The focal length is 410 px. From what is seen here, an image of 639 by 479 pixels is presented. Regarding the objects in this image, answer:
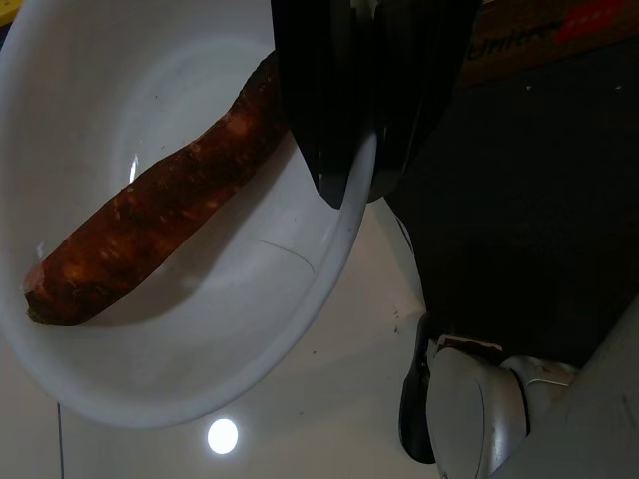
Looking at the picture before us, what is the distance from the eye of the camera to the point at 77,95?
158 millimetres

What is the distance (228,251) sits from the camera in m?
0.142

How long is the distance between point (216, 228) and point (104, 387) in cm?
6.2

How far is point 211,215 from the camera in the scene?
0.448ft

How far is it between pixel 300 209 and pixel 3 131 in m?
0.115

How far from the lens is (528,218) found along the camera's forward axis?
23.72 inches

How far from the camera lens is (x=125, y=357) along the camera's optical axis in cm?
12.9

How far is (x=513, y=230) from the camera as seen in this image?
1.975 ft

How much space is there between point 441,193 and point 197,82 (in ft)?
1.669

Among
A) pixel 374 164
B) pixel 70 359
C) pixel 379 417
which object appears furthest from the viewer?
pixel 379 417

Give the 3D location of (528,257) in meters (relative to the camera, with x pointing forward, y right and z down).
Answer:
(0.601, 0.311, 0.034)

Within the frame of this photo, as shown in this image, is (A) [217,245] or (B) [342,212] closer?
(B) [342,212]

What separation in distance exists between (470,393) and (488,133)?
1.465 feet

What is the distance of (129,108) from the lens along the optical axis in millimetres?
161

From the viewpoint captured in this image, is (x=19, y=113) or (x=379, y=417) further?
(x=379, y=417)

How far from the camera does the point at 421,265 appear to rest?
2.037ft

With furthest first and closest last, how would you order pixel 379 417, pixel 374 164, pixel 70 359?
pixel 379 417 → pixel 70 359 → pixel 374 164

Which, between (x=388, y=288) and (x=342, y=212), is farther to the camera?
(x=388, y=288)

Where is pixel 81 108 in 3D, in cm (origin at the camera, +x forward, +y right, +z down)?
(15.9, -9.4, -5.0)

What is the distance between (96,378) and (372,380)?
1.662 feet

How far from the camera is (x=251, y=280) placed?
0.134m

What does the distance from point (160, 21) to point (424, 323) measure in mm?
499

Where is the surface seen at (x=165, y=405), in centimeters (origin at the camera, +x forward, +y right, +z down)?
(10.8, -4.1, 4.6)
